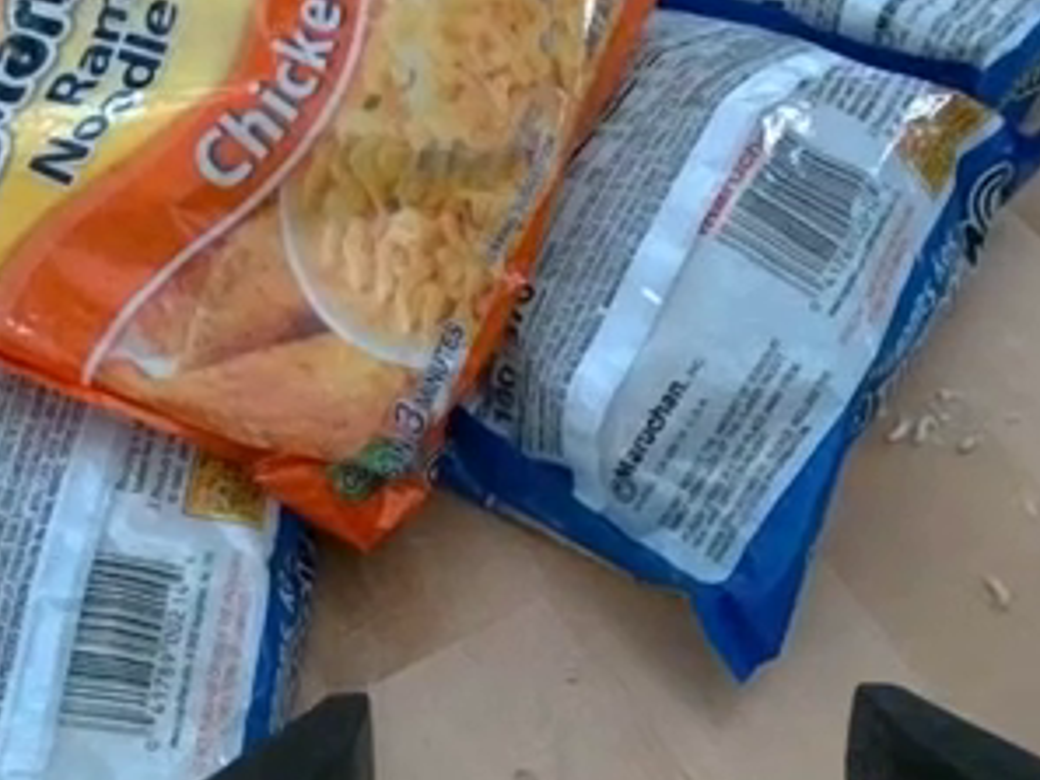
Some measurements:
Estimate the camera's range to the blue packet at (x=793, y=183). [millimeters] Digits only. 215
Does the blue packet at (x=793, y=183) measure less than 40mm from side to side? no
